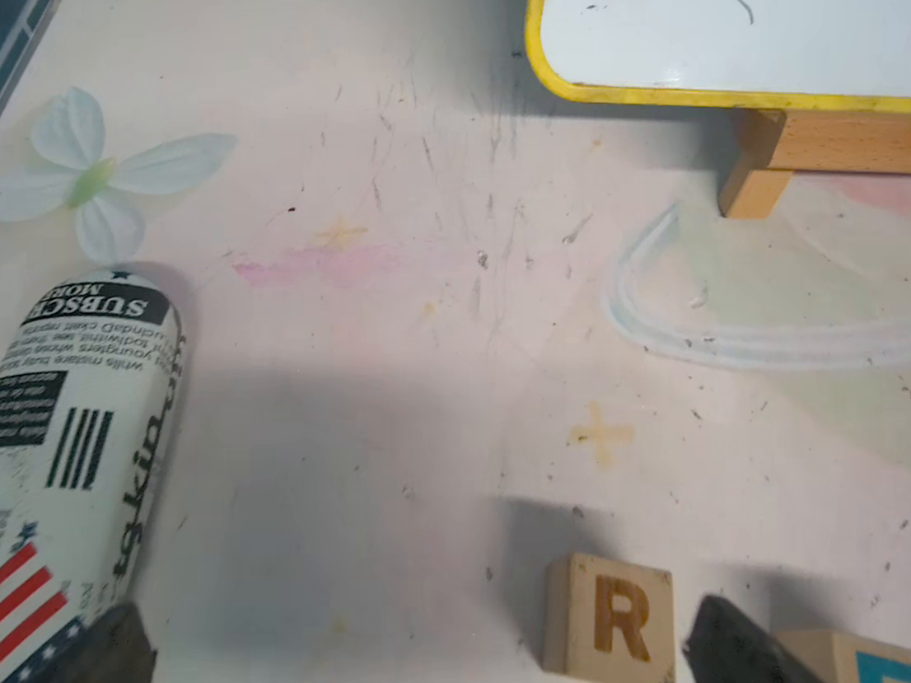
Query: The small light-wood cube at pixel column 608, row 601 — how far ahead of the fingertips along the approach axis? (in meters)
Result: It's 0.039 meters.
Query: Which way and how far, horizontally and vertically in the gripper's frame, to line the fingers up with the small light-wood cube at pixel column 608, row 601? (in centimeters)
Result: Shift 5.3 centimeters to the right and 5.4 centimeters down.
